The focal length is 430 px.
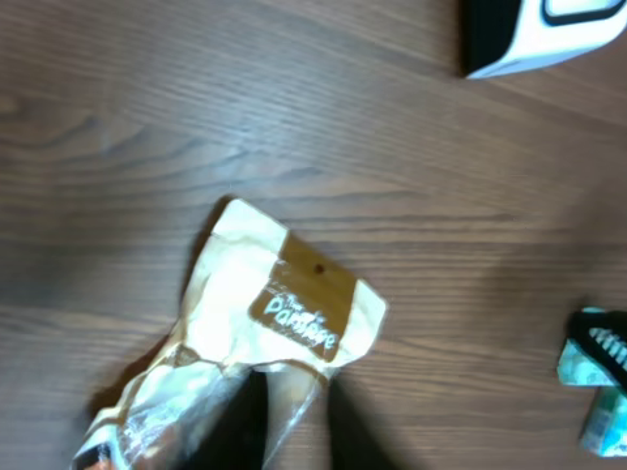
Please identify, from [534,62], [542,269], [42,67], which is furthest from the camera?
[542,269]

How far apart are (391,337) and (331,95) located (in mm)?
197

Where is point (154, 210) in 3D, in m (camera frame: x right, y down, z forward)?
(-0.101, -0.015, 0.265)

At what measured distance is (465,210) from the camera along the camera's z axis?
349 millimetres

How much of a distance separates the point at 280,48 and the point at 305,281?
151mm

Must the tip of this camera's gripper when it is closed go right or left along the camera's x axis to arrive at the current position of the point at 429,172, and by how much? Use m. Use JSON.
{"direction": "right", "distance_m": 0.094}

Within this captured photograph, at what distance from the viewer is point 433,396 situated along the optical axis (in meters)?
0.386

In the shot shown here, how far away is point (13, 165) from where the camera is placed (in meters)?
0.231

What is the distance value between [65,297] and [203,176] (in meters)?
0.114

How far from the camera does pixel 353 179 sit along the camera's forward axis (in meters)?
0.308

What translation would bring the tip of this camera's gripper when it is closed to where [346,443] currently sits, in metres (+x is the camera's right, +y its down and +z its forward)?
(0.011, -0.003, -0.032)

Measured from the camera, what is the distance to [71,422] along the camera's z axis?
27.6 cm

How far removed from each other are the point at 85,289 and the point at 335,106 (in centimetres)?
20.2

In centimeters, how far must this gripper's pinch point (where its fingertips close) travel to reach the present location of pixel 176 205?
19.9

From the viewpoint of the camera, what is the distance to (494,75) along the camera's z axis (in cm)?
31.6

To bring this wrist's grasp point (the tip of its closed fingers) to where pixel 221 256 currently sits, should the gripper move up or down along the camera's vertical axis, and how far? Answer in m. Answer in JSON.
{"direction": "up", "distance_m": 0.021}

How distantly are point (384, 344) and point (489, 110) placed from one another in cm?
20.3

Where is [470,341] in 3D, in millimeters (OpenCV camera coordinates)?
(140, 95, 385)

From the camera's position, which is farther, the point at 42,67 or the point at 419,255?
the point at 419,255

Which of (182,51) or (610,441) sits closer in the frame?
(182,51)

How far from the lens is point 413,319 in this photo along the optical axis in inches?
14.03

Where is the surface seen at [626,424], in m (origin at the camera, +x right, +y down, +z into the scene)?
(0.315, 0.192, 0.439)

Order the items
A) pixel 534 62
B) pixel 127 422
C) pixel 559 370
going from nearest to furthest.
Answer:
1. pixel 127 422
2. pixel 534 62
3. pixel 559 370

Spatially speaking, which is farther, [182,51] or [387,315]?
[387,315]

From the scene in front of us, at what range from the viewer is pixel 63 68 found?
0.754 ft

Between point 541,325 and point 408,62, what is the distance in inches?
10.98

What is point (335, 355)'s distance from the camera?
289mm
